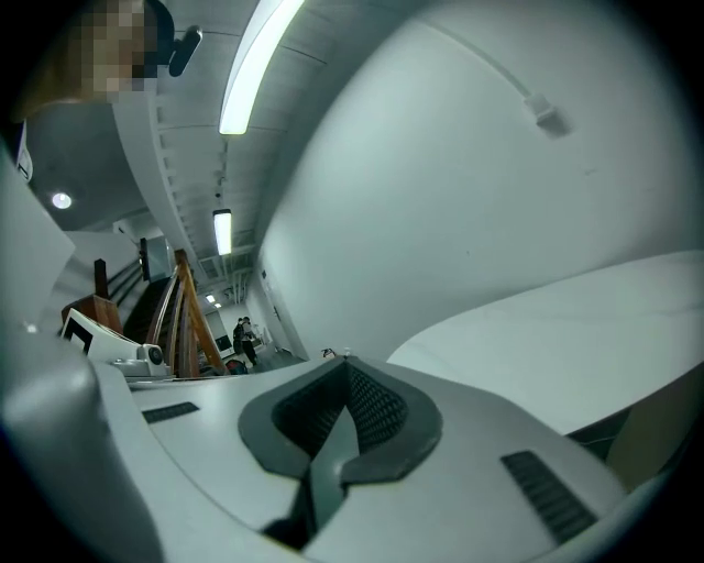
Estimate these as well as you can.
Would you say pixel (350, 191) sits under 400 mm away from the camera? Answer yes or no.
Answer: no
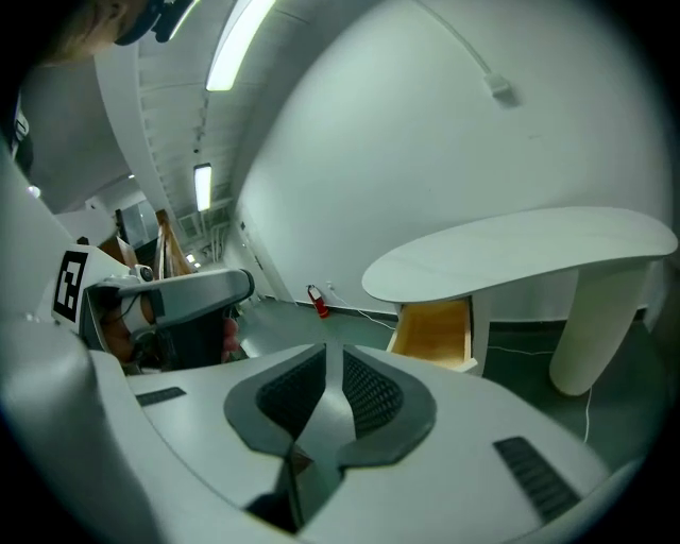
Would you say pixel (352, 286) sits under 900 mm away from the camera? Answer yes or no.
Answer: no
